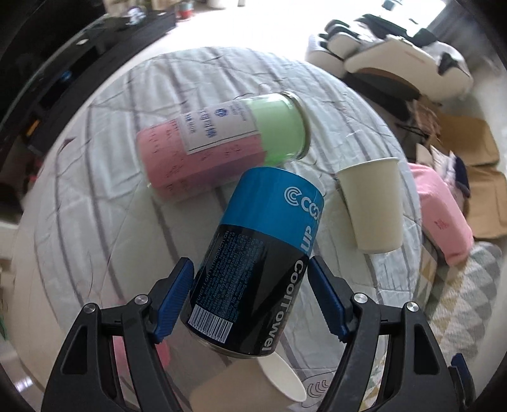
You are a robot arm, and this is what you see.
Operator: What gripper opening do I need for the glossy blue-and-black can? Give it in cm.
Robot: 5.4 centimeters
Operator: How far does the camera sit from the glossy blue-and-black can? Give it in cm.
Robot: 9.1 centimeters
